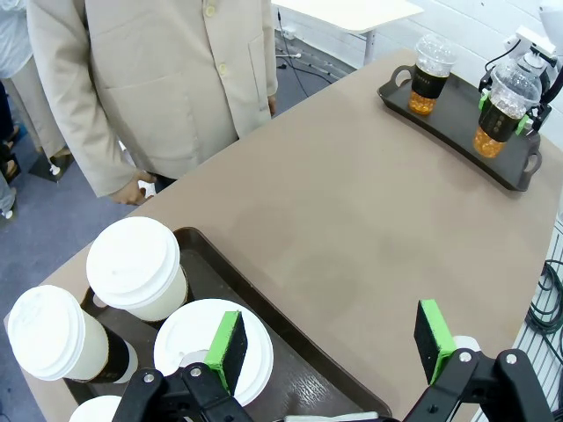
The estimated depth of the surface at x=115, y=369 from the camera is 30 cm.
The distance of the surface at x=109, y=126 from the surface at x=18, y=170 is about 207 cm.
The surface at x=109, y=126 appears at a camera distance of 50 cm.
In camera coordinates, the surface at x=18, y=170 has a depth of 176 cm.
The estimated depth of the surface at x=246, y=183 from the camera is 52 cm.
